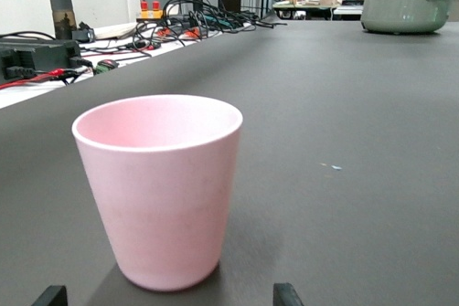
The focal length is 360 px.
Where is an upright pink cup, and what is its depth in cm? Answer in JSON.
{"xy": [159, 190], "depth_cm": 13.7}
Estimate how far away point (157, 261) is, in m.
0.16
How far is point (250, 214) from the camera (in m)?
0.23
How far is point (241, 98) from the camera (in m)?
0.49
